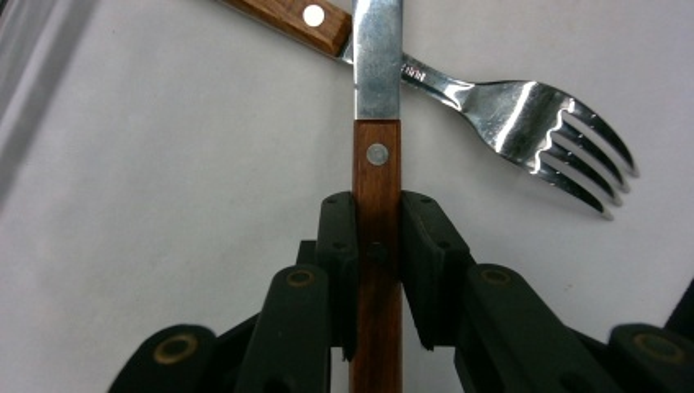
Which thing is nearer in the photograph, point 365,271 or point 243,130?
point 365,271

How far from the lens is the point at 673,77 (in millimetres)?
115

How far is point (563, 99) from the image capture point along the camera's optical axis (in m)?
0.10

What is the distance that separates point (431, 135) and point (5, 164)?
0.14m

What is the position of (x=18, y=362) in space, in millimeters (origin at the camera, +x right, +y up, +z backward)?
(-111, -56, -120)

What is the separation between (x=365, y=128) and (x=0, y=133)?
0.400ft

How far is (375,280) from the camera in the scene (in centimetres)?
9.0

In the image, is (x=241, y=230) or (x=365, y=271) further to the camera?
(x=241, y=230)

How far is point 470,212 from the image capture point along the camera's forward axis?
118 mm

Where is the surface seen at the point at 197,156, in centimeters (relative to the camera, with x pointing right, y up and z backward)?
(-4.9, 1.3, -11.7)

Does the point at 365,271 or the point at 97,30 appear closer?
the point at 365,271

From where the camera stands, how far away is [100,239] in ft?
0.39

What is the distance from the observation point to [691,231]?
0.12 m

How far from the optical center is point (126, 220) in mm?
118

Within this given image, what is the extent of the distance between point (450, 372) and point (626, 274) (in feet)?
0.22

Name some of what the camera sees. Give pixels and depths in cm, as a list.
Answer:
- fork [491,105]: 10.4 cm
- knife [377,154]: 9.1 cm

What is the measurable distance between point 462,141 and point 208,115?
0.08m

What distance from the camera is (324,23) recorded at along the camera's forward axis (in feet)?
0.34
